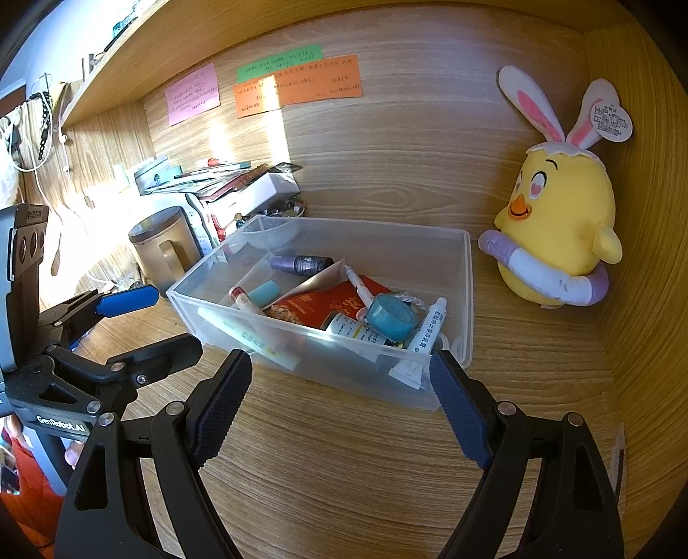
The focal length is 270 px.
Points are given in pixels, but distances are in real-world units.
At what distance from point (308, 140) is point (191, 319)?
0.962ft

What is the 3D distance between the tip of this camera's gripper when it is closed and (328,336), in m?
0.034

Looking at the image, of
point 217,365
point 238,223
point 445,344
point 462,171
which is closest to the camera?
point 445,344

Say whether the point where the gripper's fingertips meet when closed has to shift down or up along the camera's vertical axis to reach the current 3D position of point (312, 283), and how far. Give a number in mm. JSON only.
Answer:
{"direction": "up", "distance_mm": 38}

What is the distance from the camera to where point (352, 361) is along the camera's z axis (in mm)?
170

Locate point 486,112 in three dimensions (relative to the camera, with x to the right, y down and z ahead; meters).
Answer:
(0.186, -0.218, 0.246)

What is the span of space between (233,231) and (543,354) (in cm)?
44.1

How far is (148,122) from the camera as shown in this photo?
1.266 feet

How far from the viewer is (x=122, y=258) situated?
417 millimetres

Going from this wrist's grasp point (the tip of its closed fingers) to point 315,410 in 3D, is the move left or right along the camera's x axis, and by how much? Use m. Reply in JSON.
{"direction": "left", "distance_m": 0.020}

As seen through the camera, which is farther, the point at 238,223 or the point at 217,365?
the point at 238,223

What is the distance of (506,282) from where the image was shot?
0.257m

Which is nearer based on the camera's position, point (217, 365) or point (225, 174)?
point (217, 365)

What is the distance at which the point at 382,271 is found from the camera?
1.011ft

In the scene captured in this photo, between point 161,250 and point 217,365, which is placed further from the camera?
point 161,250

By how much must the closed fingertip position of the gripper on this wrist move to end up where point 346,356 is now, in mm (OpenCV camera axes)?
(3, 9, 38)

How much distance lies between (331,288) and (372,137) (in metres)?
0.214

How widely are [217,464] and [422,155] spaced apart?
0.411 meters

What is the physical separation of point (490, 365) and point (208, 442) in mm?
226

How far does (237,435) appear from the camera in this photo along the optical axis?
18.2 centimetres

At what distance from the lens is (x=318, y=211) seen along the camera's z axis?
16.56 inches

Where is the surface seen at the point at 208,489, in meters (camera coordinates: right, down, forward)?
(-0.101, 0.158, 0.141)

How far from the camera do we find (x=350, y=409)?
0.195 m

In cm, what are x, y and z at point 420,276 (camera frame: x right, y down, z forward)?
(9.2, -1.0, 29.3)

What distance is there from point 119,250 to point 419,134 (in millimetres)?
584

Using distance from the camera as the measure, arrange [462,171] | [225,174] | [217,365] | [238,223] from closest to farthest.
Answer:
[217,365], [462,171], [225,174], [238,223]

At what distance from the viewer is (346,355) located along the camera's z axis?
166 mm
